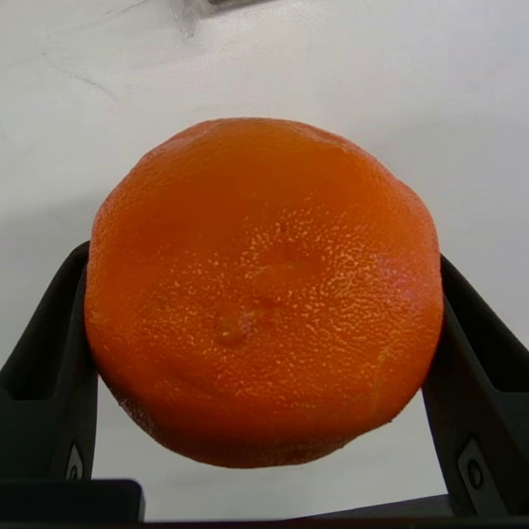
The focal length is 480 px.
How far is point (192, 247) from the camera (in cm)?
7.5
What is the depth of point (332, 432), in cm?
7.6
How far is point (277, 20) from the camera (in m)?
0.186
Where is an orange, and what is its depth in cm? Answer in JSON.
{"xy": [263, 283], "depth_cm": 7.2}
